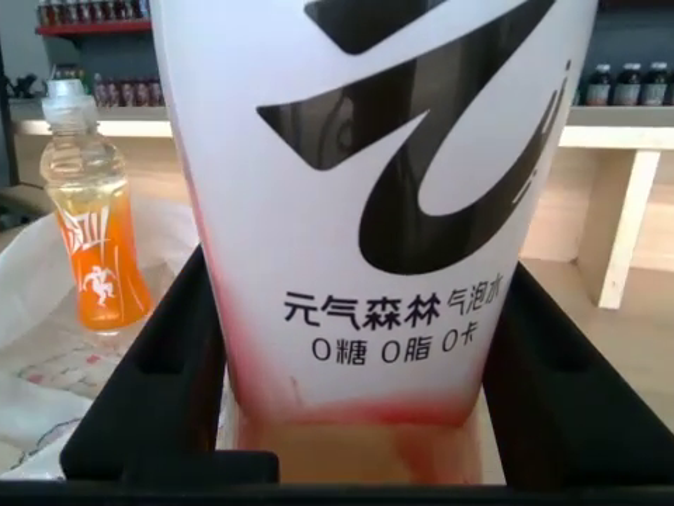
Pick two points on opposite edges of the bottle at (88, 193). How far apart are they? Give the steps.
True size ≈ 21.8 cm
Endpoints: (59, 80), (123, 325)
Size in pixels = √((123 - 59)² + (325 - 80)²) = 253 px
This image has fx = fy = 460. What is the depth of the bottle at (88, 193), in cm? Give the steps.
Depth = focal length · true size / size in pixels = 460 · 21.8 / 253 = 39.6 cm
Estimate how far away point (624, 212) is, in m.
0.419
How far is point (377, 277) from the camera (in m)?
0.066
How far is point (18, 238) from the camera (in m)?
0.424
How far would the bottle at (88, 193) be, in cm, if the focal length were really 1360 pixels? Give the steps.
Depth = focal length · true size / size in pixels = 1360 · 21.8 / 253 = 117.2 cm
